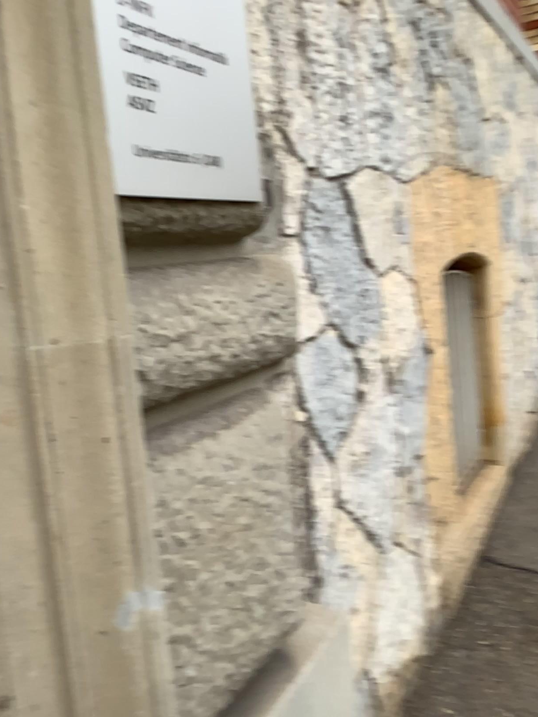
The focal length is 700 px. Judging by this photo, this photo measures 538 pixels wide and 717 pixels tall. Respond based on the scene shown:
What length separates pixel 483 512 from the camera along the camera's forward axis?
10.0ft

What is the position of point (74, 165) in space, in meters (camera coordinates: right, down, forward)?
(-0.20, -0.20, 0.70)

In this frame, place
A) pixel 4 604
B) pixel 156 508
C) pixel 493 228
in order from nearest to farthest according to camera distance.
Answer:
pixel 4 604 → pixel 156 508 → pixel 493 228

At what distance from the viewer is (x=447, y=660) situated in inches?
88.4

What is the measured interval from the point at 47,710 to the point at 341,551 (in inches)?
41.7

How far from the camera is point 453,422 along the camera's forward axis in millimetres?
2633

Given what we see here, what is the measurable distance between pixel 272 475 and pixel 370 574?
0.81 m

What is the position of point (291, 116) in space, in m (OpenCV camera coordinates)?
(0.05, -0.52, 1.48)

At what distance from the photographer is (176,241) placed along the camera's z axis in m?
1.10

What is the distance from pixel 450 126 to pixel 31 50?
7.50 feet

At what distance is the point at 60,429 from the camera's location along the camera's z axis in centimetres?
72

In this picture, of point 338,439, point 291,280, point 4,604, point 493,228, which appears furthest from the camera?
point 493,228

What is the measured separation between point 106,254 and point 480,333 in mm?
2813

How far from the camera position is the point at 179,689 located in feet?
3.21

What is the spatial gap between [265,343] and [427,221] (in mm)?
1393

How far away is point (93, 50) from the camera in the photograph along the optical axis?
0.72 m

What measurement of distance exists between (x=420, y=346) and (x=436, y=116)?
34.5 inches

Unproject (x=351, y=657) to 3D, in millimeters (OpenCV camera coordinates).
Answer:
(192, 700, 1670)

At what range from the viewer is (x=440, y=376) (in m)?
2.48

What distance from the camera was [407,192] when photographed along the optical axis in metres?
2.21

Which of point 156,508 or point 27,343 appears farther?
point 156,508

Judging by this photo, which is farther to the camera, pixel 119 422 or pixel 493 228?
pixel 493 228
